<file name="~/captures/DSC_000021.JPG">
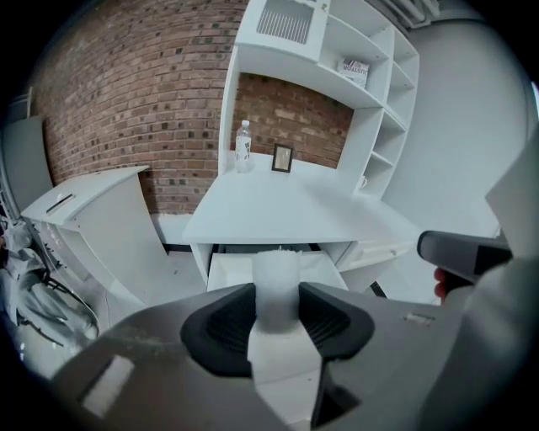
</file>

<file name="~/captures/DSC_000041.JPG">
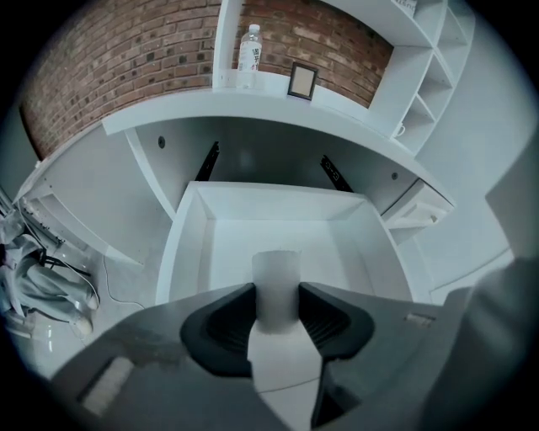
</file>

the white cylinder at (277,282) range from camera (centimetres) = 10
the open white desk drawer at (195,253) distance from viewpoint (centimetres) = 17
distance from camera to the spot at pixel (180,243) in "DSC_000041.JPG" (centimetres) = 13
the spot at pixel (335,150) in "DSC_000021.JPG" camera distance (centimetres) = 77
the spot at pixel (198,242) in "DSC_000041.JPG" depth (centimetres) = 18
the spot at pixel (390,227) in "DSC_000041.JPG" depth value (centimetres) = 24
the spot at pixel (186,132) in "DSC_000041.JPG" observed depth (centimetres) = 17
